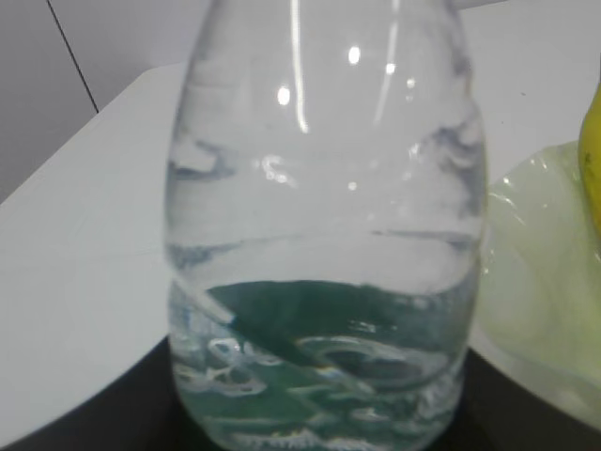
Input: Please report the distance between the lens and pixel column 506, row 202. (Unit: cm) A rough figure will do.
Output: 21 centimetres, roughly.
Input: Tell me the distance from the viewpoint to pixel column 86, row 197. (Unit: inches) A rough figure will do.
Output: 17 inches.
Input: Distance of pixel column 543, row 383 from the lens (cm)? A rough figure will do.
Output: Its depth is about 18 centimetres.
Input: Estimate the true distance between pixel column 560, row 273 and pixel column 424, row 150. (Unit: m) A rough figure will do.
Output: Roughly 0.19 metres in a straight line.
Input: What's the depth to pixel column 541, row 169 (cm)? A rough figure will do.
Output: Roughly 23 centimetres from the viewpoint.
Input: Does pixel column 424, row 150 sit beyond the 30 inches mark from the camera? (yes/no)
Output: No
